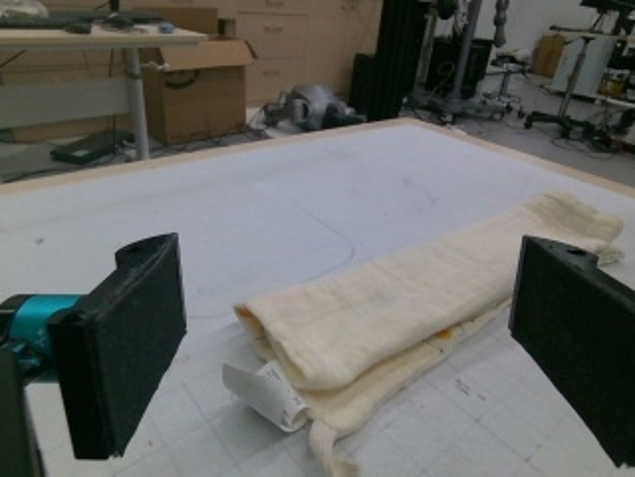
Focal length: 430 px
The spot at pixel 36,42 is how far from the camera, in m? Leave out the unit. 1.18
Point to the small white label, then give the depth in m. 268,394, 0.17m
